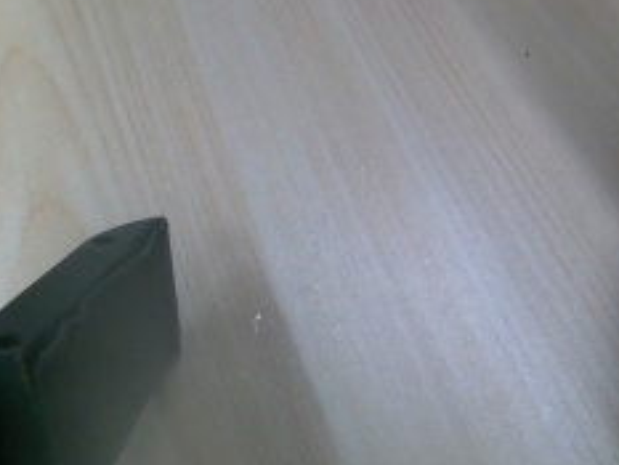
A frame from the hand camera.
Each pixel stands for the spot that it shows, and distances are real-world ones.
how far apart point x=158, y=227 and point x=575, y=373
Approximately 2.8 in.
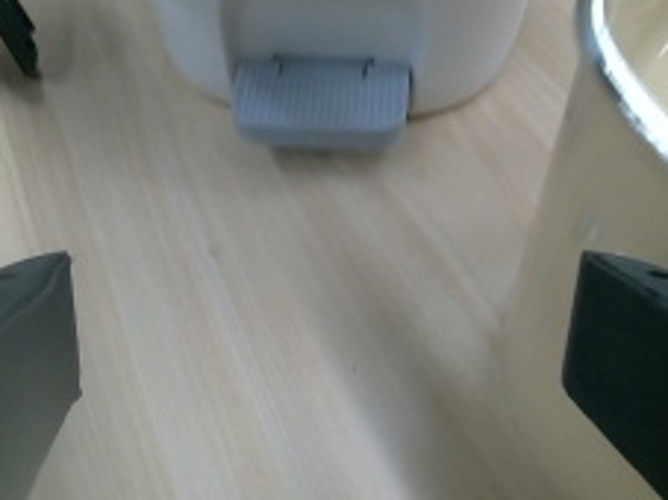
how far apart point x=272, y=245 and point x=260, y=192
Approximately 1.0 in.
